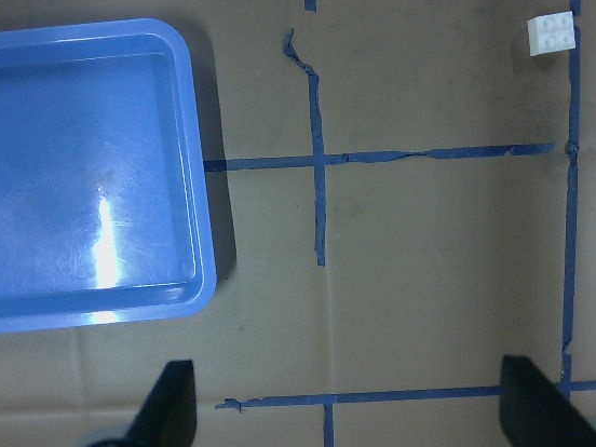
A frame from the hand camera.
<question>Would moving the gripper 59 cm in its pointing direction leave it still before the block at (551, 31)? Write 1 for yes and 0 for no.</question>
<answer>0</answer>
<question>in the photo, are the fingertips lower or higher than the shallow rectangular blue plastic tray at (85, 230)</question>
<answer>lower</answer>
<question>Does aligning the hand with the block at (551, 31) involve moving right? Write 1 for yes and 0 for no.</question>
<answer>1</answer>
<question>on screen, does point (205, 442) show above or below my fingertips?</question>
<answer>below</answer>
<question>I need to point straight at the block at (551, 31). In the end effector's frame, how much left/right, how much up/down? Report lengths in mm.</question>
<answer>right 198 and up 161</answer>
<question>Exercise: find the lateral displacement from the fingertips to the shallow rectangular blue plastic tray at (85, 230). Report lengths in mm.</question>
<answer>left 224</answer>
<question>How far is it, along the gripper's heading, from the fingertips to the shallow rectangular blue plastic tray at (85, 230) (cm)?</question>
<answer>31.7</answer>
